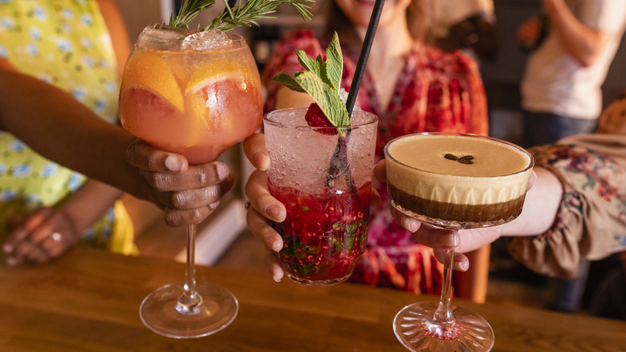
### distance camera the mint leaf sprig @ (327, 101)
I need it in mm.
Approx. 490 mm

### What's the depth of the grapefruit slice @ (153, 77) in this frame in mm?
Approx. 515 mm

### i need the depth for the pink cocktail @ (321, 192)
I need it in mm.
Approx. 521 mm

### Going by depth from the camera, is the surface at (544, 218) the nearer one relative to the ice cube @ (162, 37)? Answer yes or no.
No

